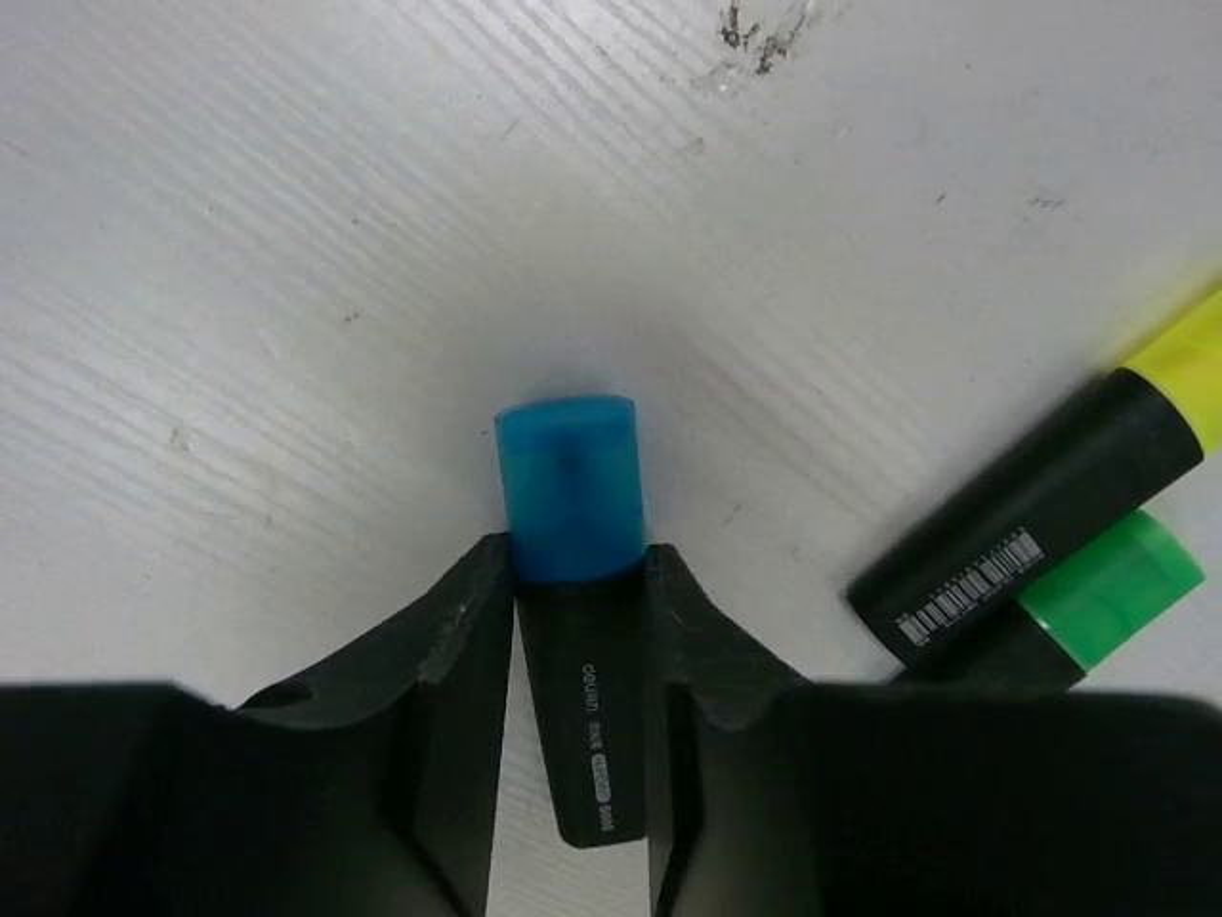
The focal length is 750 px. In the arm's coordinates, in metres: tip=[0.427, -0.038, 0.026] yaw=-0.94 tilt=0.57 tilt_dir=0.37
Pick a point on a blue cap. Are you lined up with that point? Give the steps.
Blue cap: at (569, 467)
Going straight down, the gripper lands at: (576, 554)
Offset right in the image ≈ -0.002 m
Offset up in the image ≈ 0.023 m
Image right, in the arm's axes = (cos(yaw), sin(yaw)) = (cos(-0.94), sin(-0.94)) = (0.590, -0.808)
Image up, in the arm's axes = (-sin(yaw), cos(yaw)) = (0.808, 0.590)
Move = offset right * image right + offset up * image up = -0.002 * (0.590, -0.808) + 0.023 * (0.808, 0.590) = (0.017, 0.015) m
New position = tip + move = (0.427, -0.038) + (0.017, 0.015) = (0.444, -0.023) m
Length of the move = sqrt(0.017^2 + 0.015^2) = 0.023 m
Lined up (within 0.02 m)? 0.023 >= 0.02, so no
